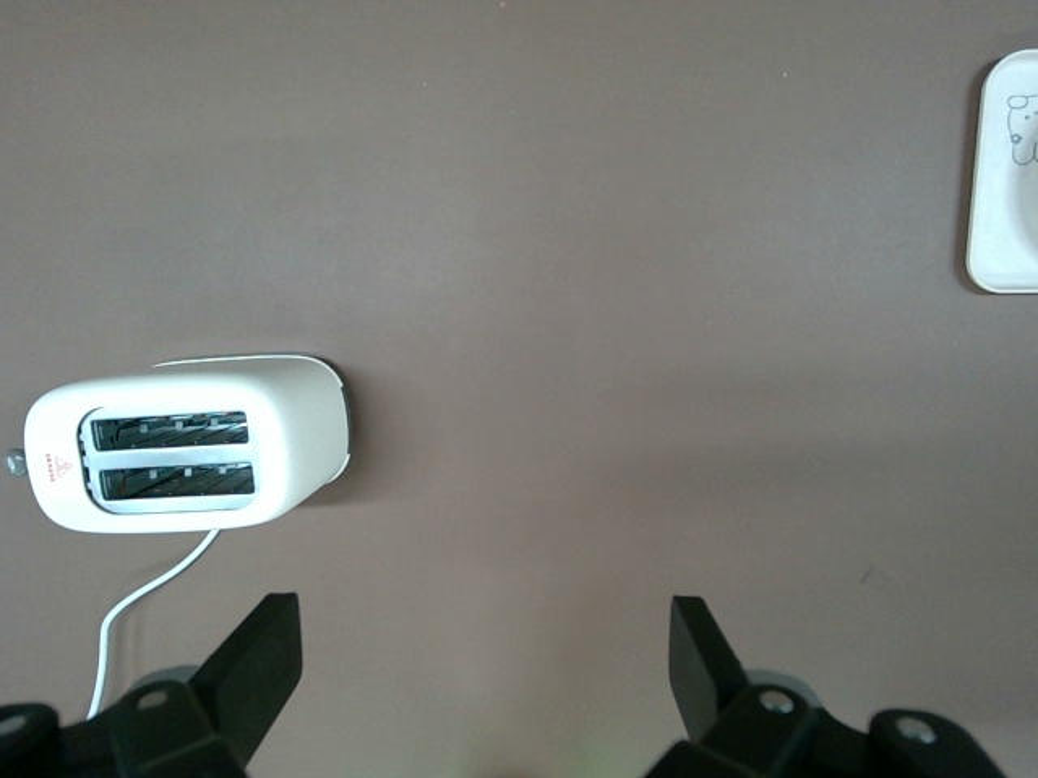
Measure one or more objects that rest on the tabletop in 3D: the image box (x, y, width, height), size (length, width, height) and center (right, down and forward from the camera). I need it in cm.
1. white toaster: [24, 355, 326, 178], [22.3, 13.4, 15.9], [-28.2, 4.1, 58.0] cm

